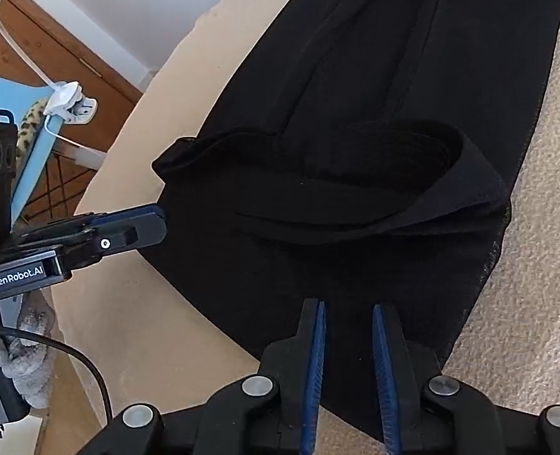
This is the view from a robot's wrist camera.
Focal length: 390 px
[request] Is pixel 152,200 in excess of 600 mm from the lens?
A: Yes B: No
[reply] B
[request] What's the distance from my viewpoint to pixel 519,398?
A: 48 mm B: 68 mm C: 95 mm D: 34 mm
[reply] C
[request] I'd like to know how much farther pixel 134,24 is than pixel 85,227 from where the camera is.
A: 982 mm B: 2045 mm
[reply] A
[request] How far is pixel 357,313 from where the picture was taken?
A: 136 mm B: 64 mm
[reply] A
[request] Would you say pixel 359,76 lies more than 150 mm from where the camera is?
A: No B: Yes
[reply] B
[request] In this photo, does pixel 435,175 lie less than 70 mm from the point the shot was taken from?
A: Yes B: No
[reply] B
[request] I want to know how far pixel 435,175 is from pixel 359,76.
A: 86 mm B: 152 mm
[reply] A
